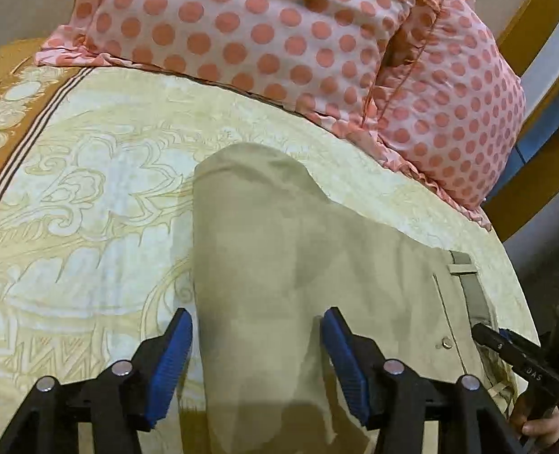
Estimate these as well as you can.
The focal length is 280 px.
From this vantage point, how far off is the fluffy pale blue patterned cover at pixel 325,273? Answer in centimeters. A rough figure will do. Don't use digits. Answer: not in frame
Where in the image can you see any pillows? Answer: 283,27
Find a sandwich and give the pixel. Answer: not visible
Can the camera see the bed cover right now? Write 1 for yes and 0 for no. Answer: 1
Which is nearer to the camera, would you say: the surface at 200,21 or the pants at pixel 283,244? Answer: the pants at pixel 283,244
